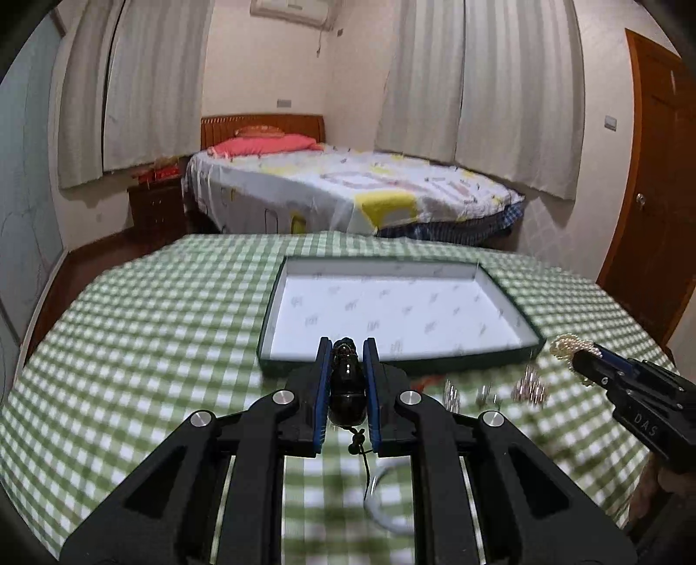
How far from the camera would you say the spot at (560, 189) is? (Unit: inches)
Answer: 47.5 inches
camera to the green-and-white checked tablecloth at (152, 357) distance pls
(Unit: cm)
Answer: 24.7 centimetres
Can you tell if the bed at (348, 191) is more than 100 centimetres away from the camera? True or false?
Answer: false
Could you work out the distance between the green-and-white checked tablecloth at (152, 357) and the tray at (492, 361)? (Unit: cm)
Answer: 39.6 centimetres
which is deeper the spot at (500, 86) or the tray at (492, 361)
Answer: the spot at (500, 86)
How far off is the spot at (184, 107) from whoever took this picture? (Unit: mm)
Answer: 1597 millimetres
